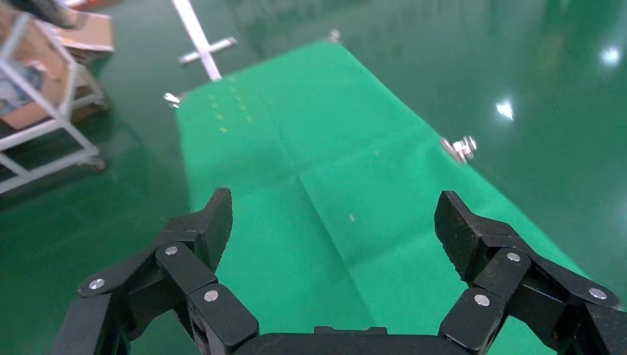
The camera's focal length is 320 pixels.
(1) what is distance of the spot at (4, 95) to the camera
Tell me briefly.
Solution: The spot at (4, 95) is at a depth of 1443 millimetres.
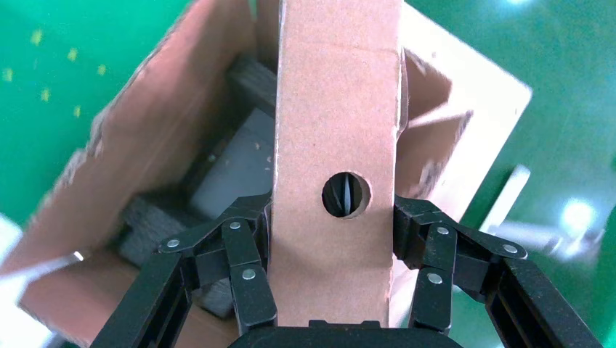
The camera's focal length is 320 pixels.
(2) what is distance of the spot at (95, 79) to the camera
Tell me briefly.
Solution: The spot at (95, 79) is at a depth of 484 millimetres.
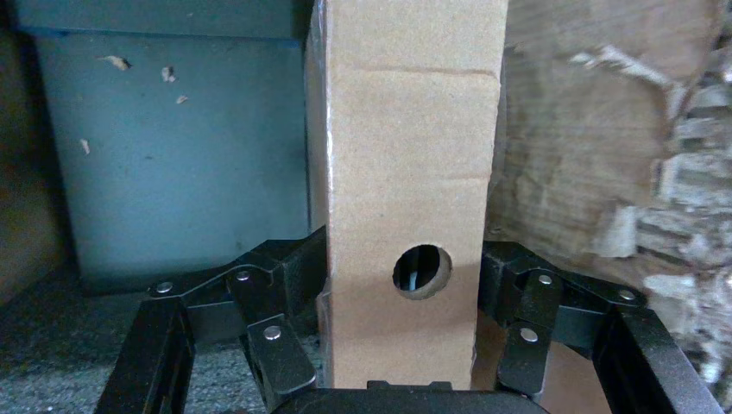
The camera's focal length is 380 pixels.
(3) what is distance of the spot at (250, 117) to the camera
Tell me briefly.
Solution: The spot at (250, 117) is at a depth of 273 millimetres.
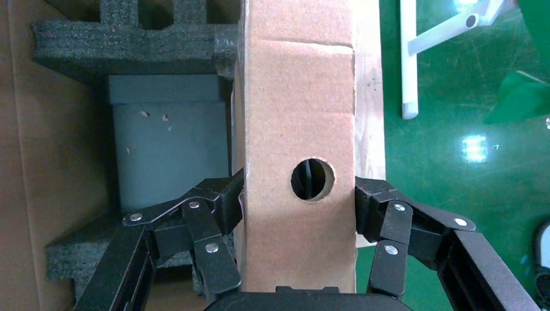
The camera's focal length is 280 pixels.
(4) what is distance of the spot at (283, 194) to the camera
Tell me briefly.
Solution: The spot at (283, 194) is at a depth of 127 millimetres.
